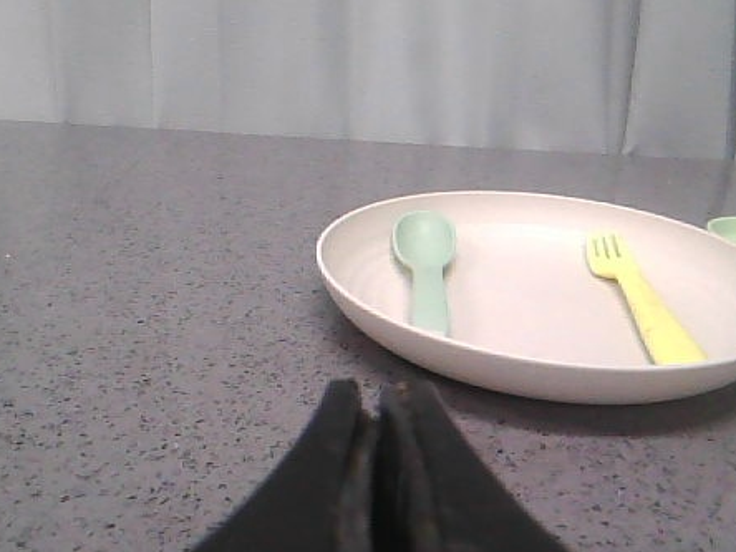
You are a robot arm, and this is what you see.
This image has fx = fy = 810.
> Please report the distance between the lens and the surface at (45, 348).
It's about 35 centimeters away.
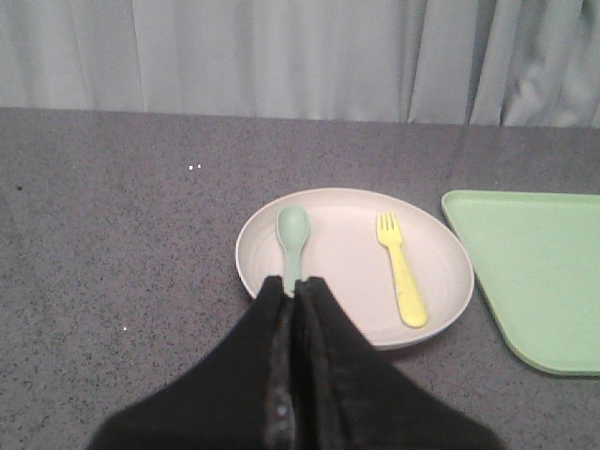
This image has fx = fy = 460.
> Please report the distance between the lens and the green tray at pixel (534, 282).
It's about 46 centimeters away.
